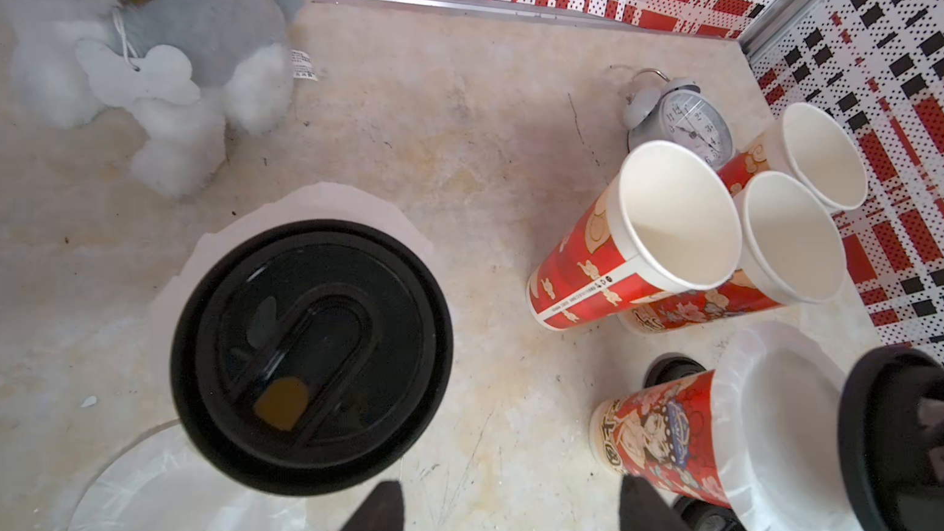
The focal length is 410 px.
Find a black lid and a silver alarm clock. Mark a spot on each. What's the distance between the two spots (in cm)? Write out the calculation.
Black lid: at (311, 351), depth ~ 13.4 cm
Silver alarm clock: at (668, 112), depth ~ 45.9 cm
Offset across the image ~ 30.5 cm
Depth offset = 45.9 - 13.4 = 32.5 cm
Distance = sqrt(offset across the image**2 + depth offset**2) = sqrt(30.5**2 + 32.5**2) = 44.6 cm
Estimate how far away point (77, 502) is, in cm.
23.4
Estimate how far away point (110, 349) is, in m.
0.261
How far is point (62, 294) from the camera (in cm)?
26.1
